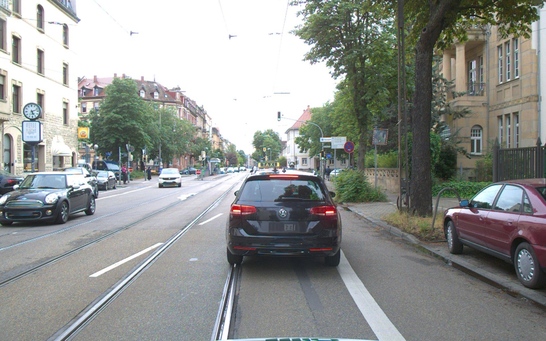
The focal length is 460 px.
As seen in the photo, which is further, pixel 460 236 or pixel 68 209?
pixel 68 209

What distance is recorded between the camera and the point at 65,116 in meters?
43.1

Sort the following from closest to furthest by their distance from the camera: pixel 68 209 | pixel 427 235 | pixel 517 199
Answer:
1. pixel 517 199
2. pixel 427 235
3. pixel 68 209

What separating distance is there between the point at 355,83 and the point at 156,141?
172 ft

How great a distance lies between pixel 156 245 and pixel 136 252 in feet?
2.33

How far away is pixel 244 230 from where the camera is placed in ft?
20.6

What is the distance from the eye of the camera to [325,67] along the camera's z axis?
84.4 feet

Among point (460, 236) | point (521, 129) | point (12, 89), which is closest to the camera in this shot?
point (460, 236)

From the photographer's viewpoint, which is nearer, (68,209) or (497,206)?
(497,206)

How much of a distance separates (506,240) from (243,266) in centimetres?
398

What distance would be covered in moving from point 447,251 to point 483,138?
22.1 m

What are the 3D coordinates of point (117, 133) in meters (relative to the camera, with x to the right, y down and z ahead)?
(-21.38, -4.31, 61.33)

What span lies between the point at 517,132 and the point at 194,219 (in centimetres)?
2044

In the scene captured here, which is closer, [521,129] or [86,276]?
[86,276]

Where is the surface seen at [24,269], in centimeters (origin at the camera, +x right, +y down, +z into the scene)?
(-391, 150, 710)

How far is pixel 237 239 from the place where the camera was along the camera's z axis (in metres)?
6.34

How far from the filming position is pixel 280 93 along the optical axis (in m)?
46.1

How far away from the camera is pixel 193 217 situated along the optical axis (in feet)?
46.8

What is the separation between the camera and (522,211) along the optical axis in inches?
267

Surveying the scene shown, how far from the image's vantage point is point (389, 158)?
31217mm

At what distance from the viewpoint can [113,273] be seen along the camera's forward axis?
669cm

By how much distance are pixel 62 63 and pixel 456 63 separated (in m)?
33.5

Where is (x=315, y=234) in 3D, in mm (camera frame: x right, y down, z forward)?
(519, 877, 6303)
